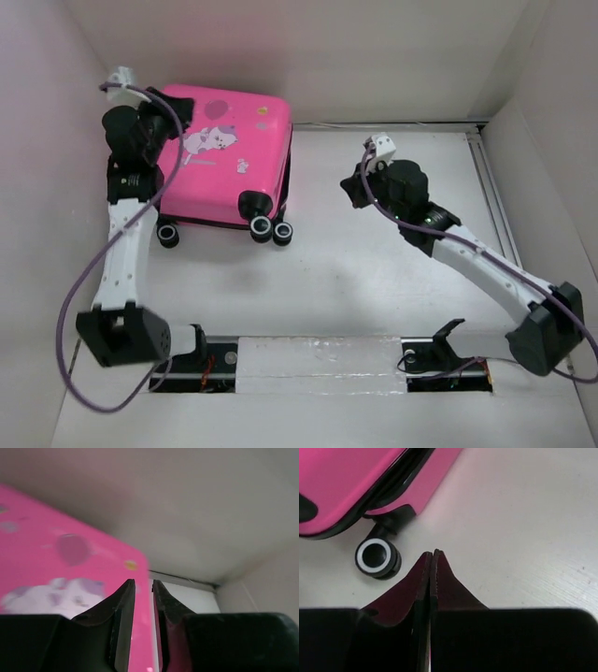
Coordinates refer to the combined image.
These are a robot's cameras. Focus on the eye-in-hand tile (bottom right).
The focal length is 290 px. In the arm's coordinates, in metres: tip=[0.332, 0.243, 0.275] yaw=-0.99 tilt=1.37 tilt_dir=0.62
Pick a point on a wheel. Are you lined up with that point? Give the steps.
Wheel: pixel (378, 556)
Where the gripper would land if lowered straight down: (480, 625)
Error right in the image ≈ -0.127 m
Error up in the image ≈ 0.086 m
Image right, in the arm's axes = (cos(yaw), sin(yaw)) = (cos(-0.99), sin(-0.99)) = (0.549, -0.836)
Image up, in the arm's axes = (-sin(yaw), cos(yaw)) = (0.836, 0.549)
Move = error right × image right + error up × image up = -0.127 × (0.549, -0.836) + 0.086 × (0.836, 0.549) = (0.002, 0.153) m
Target = tip + move = (0.332, 0.243) + (0.002, 0.153) = (0.334, 0.396) m
Distance to move = √(0.002² + 0.153²) = 0.153 m
Lined up (within 0.02 m)? 0.153 ≥ 0.02, so no
